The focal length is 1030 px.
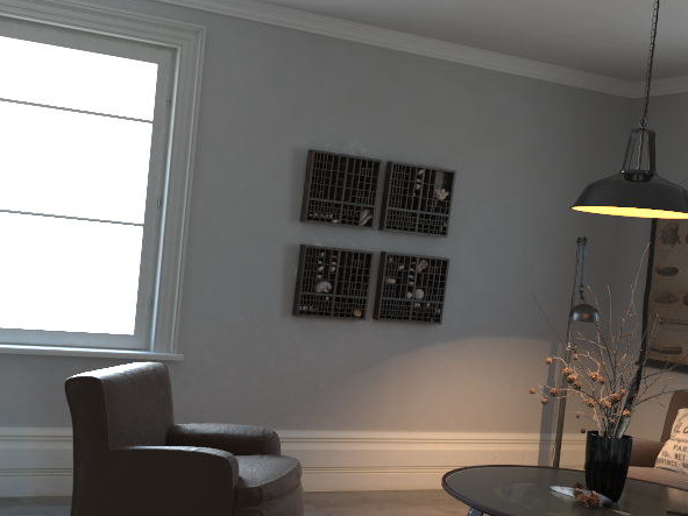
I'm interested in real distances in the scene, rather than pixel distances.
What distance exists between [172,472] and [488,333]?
3.09 metres

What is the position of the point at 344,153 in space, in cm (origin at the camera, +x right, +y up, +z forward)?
(0, 61, 610)

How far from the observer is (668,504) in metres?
4.34

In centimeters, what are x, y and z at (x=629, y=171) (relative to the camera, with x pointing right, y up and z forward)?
(113, 34, 423)

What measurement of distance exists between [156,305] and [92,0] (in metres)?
1.63

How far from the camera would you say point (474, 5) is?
17.9 ft

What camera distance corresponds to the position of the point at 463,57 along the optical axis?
647 cm

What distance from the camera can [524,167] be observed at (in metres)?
6.78

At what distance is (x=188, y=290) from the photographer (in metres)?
5.64

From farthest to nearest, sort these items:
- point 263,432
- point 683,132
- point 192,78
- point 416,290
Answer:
point 683,132 → point 416,290 → point 192,78 → point 263,432

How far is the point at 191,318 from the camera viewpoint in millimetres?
5655

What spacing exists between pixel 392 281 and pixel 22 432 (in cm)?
233

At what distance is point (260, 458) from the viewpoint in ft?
15.1

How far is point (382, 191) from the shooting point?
6.25m

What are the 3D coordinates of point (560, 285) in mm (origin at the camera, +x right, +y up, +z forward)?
(1428, -188, 6986)

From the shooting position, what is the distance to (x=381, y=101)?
245 inches

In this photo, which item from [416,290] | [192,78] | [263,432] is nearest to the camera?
[263,432]

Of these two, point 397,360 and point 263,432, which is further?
point 397,360

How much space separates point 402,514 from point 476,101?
2.58 m

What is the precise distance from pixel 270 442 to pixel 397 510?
139cm

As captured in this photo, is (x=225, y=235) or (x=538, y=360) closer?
(x=225, y=235)

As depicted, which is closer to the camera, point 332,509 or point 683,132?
point 332,509

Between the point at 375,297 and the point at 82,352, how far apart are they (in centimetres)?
184
